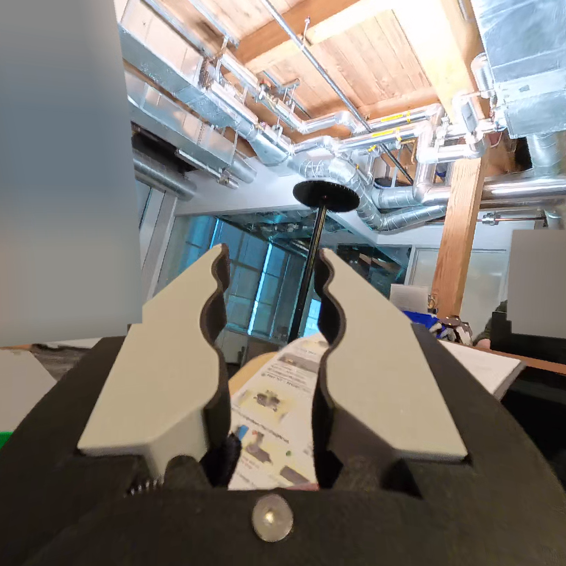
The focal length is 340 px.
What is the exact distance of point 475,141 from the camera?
233.8cm

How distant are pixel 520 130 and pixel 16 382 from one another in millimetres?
2915

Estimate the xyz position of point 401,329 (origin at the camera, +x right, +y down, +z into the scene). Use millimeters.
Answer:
(31, 12, 92)

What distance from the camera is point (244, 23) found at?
284.9 cm

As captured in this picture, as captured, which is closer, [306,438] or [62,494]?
[62,494]

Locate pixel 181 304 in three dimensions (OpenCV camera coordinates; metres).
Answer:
(-0.029, 0.006, 0.097)

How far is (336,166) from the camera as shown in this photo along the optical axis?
10.862 ft

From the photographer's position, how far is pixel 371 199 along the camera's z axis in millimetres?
3702

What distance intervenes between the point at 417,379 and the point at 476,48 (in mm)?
2865

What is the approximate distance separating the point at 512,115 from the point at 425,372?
101.93 inches

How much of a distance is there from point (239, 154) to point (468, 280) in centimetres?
321.3

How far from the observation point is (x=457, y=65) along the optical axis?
2137 millimetres

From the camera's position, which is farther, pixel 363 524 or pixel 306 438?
pixel 306 438

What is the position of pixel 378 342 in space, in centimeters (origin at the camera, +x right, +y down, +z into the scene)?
(2.4, 1.5, 8.7)

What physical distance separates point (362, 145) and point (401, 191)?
79.8cm

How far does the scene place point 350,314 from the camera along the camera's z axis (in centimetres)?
9.6

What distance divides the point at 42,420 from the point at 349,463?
59 mm

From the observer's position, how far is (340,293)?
10.5cm

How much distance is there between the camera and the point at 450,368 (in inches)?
3.20

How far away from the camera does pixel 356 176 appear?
3.377 metres
